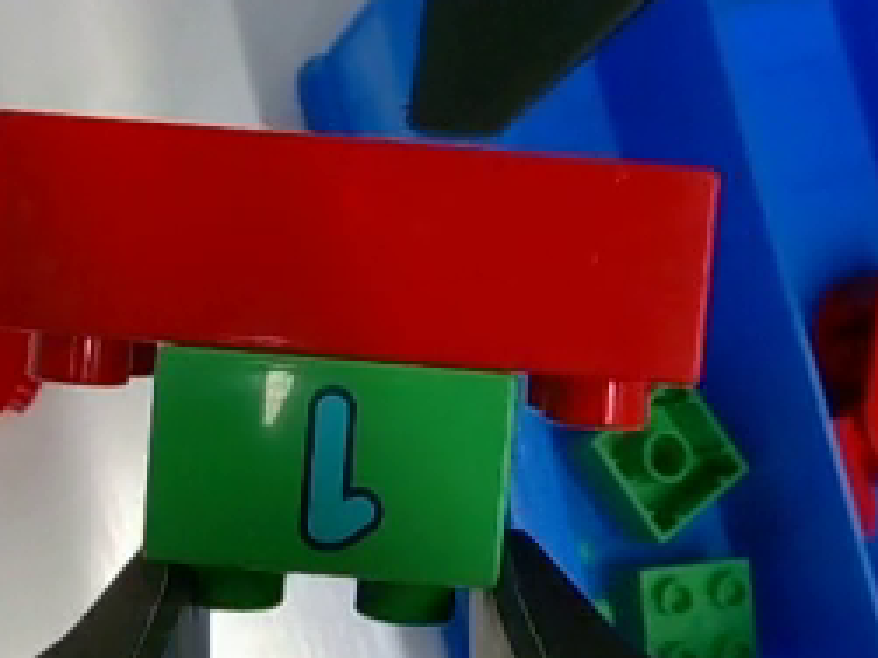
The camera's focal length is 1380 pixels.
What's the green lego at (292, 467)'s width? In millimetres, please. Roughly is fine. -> 19
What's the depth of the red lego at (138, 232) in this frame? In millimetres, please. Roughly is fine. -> 119
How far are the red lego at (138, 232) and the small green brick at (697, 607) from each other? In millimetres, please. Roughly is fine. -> 261
